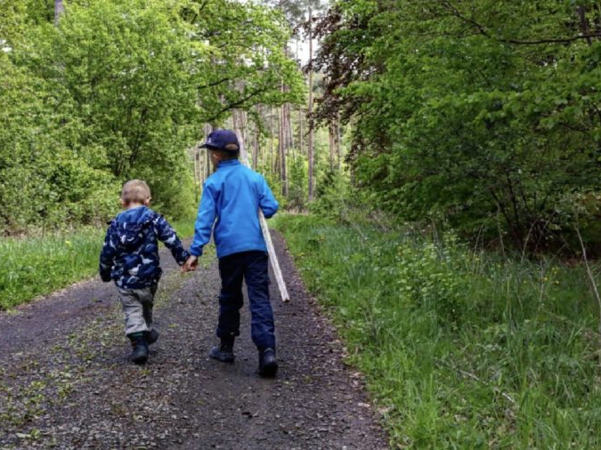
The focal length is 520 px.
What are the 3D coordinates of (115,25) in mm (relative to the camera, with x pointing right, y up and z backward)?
(-6310, 6813, -17958)

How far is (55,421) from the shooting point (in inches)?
132

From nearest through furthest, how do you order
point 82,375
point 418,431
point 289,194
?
1. point 418,431
2. point 82,375
3. point 289,194

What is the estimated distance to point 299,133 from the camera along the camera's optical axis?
57944mm

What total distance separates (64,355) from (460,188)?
603 centimetres

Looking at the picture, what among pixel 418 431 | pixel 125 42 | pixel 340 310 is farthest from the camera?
pixel 125 42

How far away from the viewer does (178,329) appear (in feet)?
19.4

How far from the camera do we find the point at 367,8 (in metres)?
12.2

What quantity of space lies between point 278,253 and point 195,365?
9.60 m

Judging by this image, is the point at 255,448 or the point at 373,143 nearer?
the point at 255,448

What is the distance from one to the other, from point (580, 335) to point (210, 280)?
6528 mm

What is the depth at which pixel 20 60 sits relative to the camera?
17.4 metres

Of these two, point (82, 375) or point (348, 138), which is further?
point (348, 138)

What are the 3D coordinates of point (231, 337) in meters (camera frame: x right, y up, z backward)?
(-0.63, -1.02, -4.77)

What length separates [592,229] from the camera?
956 centimetres

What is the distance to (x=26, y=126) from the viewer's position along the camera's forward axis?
14.8 meters

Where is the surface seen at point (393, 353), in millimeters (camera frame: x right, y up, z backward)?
(777, -1069, -4346)

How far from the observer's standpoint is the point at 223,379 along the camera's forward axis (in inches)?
169

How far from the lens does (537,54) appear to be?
8459 mm

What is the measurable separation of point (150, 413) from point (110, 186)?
1493 cm

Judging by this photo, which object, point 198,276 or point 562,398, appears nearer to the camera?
point 562,398

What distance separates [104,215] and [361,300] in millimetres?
11847

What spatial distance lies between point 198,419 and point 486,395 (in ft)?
6.21
